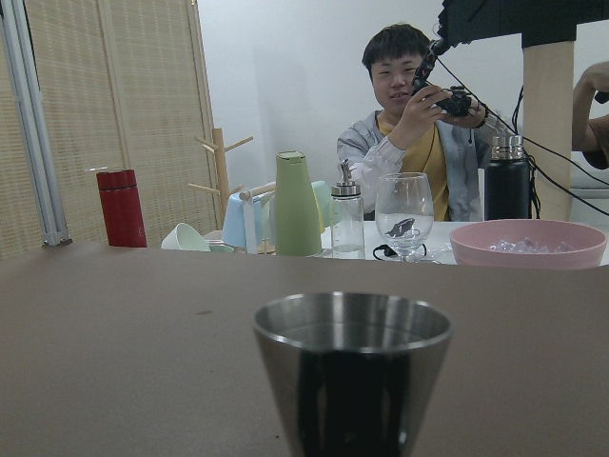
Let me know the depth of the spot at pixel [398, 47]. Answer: Close to 1223 millimetres.
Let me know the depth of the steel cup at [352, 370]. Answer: Somewhere near 130 millimetres.
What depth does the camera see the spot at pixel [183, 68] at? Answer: About 1784 millimetres from the camera.
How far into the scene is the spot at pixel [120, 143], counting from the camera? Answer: It's about 1568 millimetres away.
